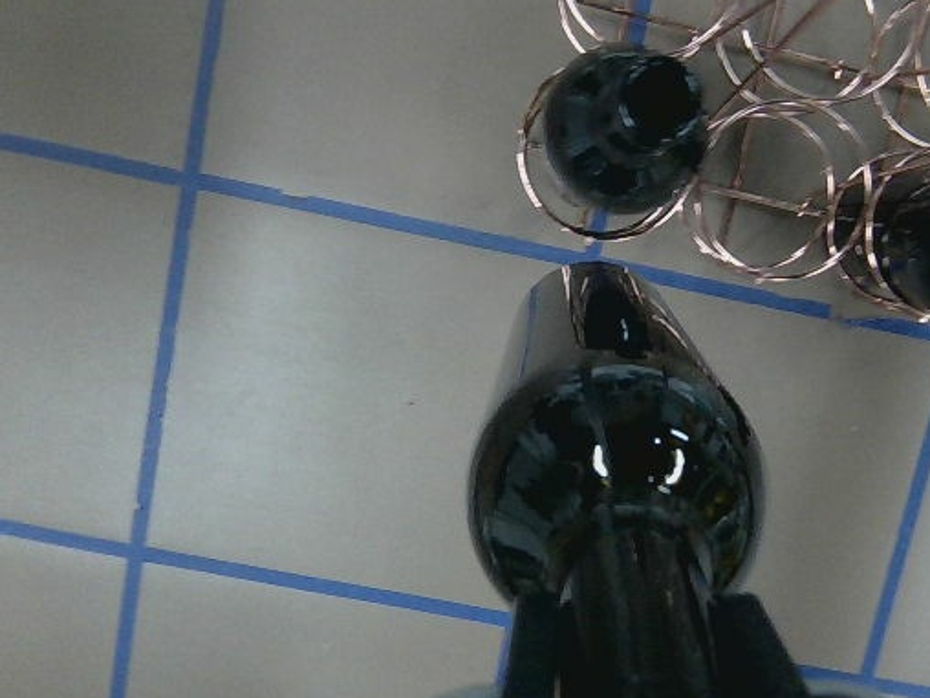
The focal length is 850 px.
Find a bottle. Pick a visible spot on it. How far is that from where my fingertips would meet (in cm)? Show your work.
Where the fingertips would meet: pixel (637, 640), depth ~ 16.0 cm
Bottle: pixel (621, 112), depth ~ 26.7 cm
Ahead = object depth - fingertip depth = 26.7 - 16.0 = 10.7 cm
Right of the fingertips ~ 0.3 cm
Down from the fingertips ~ -12.7 cm
Total distance = sqrt(ahead**2 + right**2 + down**2) = sqrt(10.7**2 + 0.3**2 + (-12.7)**2) = 16.6 cm
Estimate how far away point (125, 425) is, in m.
0.528
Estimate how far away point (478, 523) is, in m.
0.192
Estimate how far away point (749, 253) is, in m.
0.527
